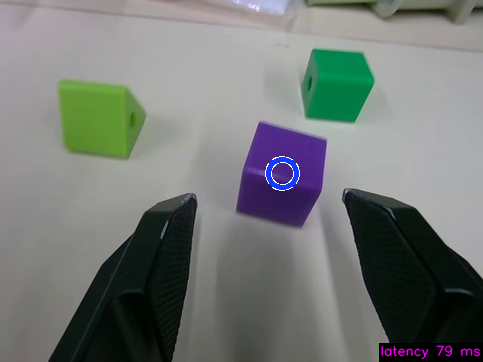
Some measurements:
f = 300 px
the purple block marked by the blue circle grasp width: 3.0 cm
